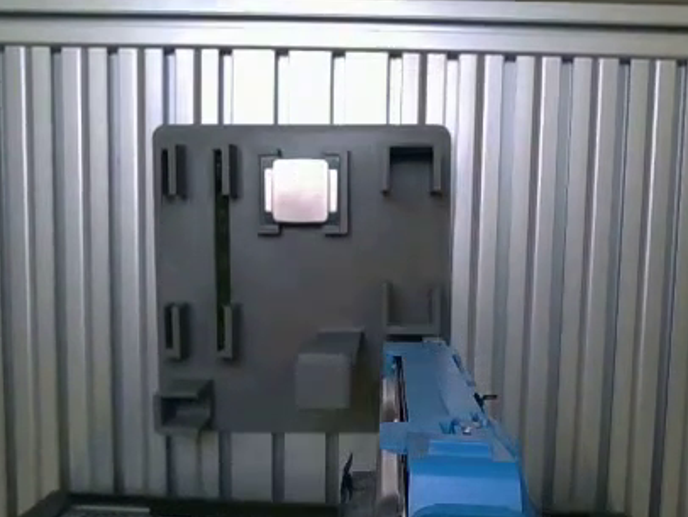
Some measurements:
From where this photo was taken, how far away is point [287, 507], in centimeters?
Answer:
46.7
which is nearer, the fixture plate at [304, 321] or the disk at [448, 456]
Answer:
disk
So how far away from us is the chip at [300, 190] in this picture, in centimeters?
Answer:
45.1
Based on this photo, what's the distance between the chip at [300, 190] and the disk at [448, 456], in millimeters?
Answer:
359
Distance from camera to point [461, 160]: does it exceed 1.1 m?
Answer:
No
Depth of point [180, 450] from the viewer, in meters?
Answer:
0.485
